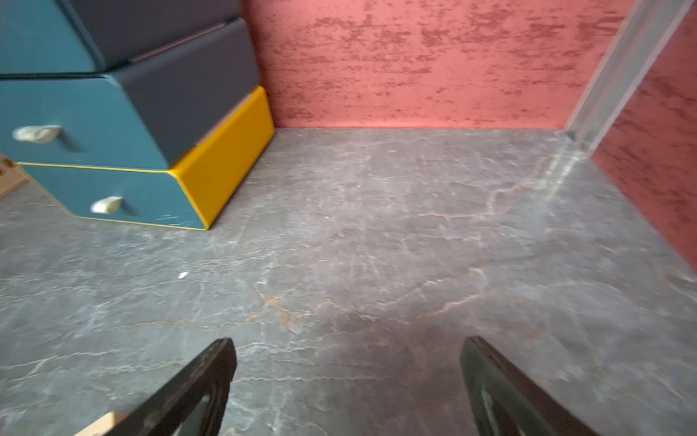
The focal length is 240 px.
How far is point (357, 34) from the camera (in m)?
0.35
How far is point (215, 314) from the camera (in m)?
0.20
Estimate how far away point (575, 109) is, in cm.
38.1
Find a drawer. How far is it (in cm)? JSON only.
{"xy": [95, 124], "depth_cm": 19.3}
